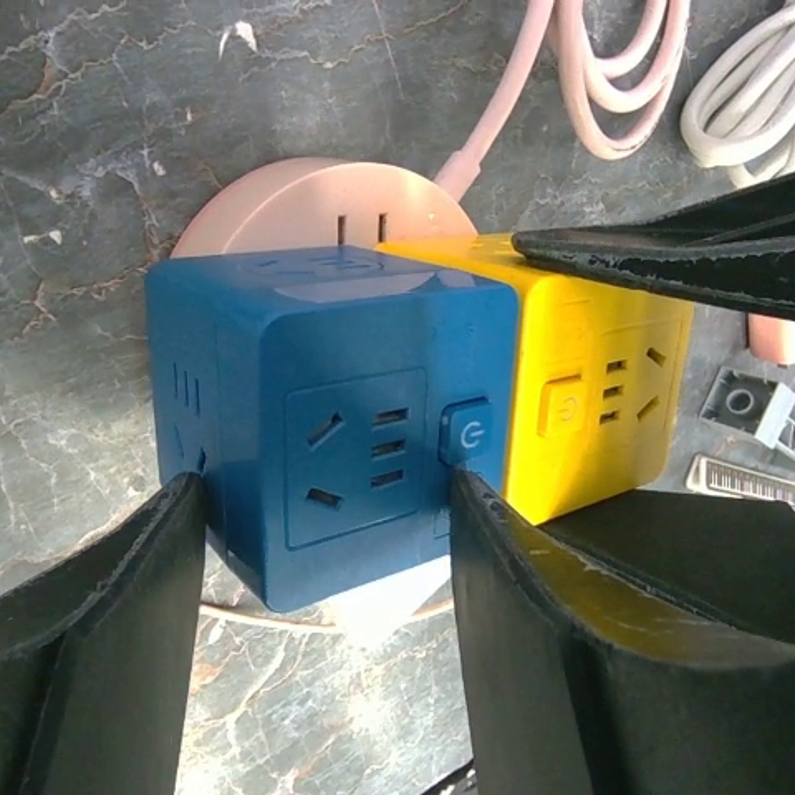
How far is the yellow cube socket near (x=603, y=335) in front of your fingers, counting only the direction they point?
31mm
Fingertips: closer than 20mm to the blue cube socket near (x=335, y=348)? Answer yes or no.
No
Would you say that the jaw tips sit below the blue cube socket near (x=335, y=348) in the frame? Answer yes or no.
Yes
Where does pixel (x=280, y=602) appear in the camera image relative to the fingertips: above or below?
Below
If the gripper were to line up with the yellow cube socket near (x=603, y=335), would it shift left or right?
Right
